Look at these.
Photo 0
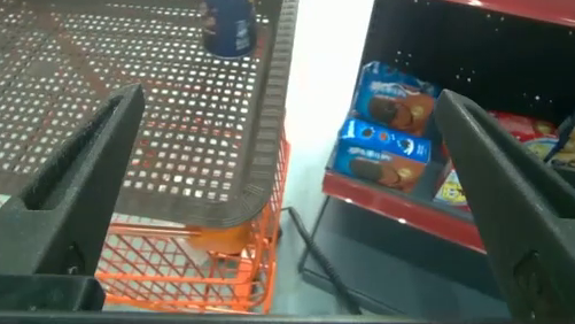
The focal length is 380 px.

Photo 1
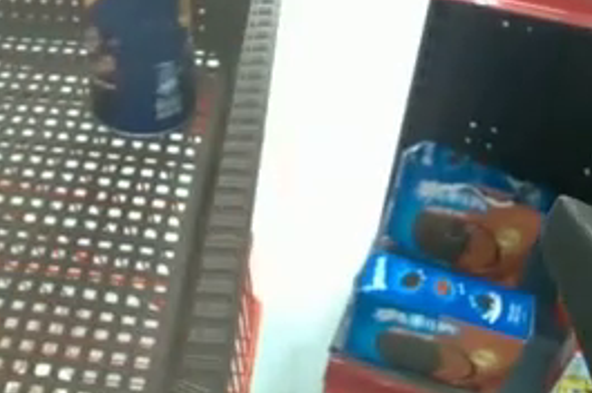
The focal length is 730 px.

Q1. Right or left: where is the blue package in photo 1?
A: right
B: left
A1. A

